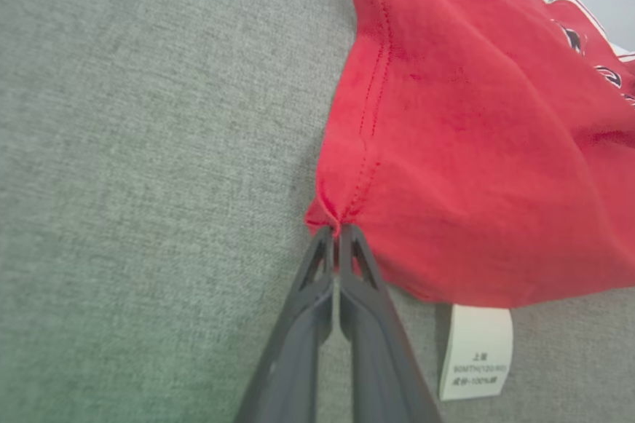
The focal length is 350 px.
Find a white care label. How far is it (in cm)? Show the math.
Pixel: (477, 350)
Opposite edges: (473, 398), (482, 307)
Size in the image = √((482 − 473)² + (398 − 307)²) = 91 px
Real size ≈ 3.1 cm
Depth = focal length × real size ÷ size in the image = 350 × 3.1 ÷ 91 = 11.9 cm
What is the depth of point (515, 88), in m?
0.137
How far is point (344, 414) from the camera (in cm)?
9.7
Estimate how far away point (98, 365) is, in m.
0.081
